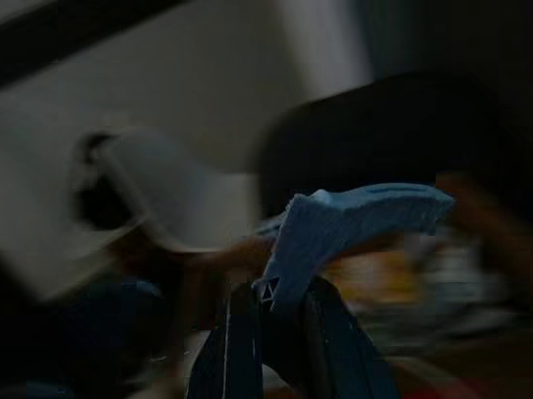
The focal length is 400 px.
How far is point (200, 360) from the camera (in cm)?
8.2
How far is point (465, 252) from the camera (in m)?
0.48
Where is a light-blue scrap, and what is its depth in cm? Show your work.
Location: (354, 220)
Opposite edges: (266, 266), (420, 184)
Span in the image = sqrt((420 - 266)**2 + (266 - 184)**2) = 174 px
True span ~ 4.3 cm
Distance from the camera = focal length * true span / span in the image = 400 * 4.3 / 174 = 9.9 cm
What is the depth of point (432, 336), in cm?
40.2
